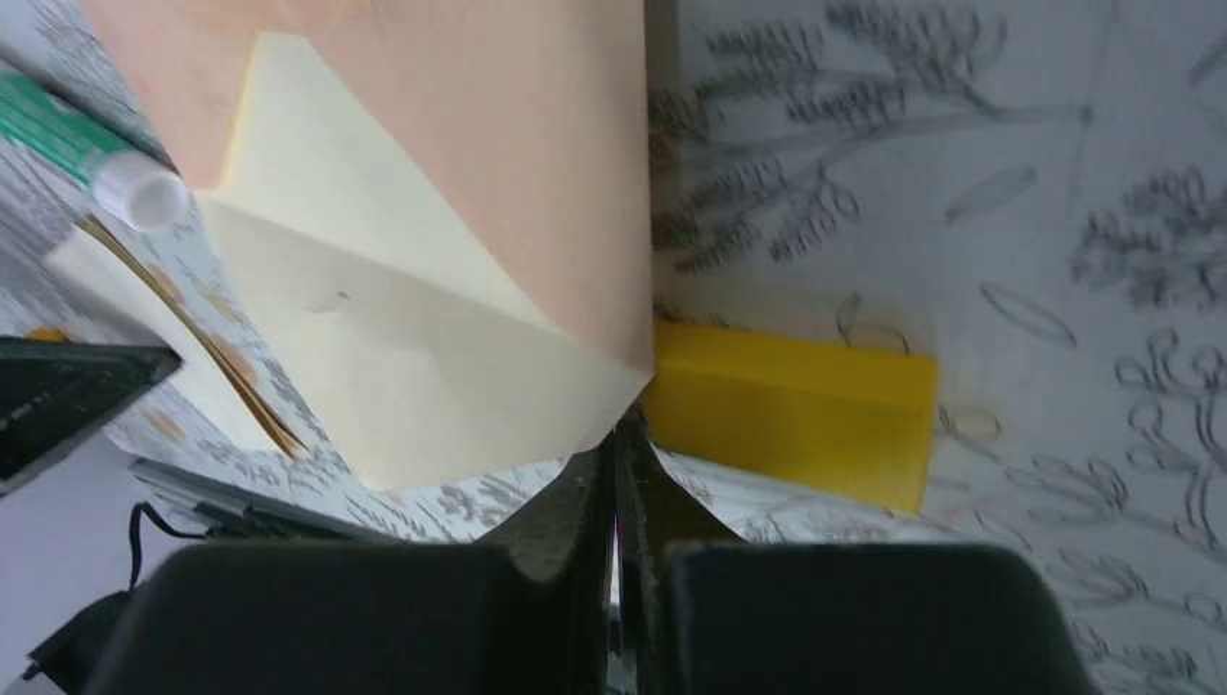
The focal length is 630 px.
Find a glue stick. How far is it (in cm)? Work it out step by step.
Pixel: (138, 188)
Edge pixels: (68, 173), (99, 124)
Apparent span = sqrt((99 - 68)^2 + (173 - 124)^2) = 58 px
Actual span: about 1.6 cm
Distance = focal length * actual span / apparent span = 630 * 1.6 / 58 = 17.4 cm
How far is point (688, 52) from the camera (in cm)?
8.6
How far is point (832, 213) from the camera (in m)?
0.090
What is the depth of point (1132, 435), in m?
0.088
